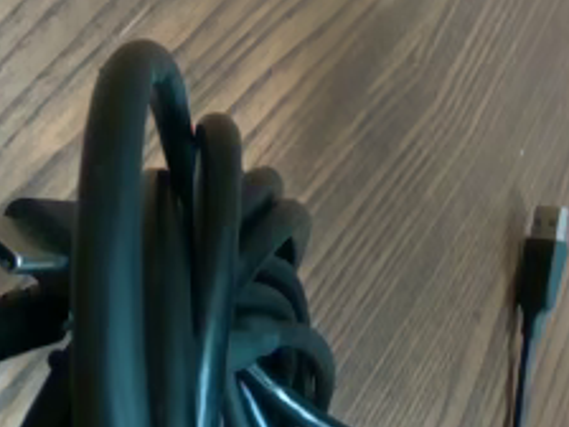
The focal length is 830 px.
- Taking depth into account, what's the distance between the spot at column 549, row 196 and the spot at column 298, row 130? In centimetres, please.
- Somewhere around 14.4 cm.
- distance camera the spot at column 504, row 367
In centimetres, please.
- 31.5 cm from the camera.
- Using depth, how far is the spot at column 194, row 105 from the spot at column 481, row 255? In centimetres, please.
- Straight line: 13.8 cm.
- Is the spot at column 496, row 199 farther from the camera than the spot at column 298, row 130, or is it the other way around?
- The spot at column 496, row 199 is deeper.
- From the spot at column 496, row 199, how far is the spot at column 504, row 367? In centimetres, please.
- It comes to 6.2 cm.
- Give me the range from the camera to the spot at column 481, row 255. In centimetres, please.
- About 30.8 cm from the camera.
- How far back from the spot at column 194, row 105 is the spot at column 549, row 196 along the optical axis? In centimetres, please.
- About 12.9 cm further away.
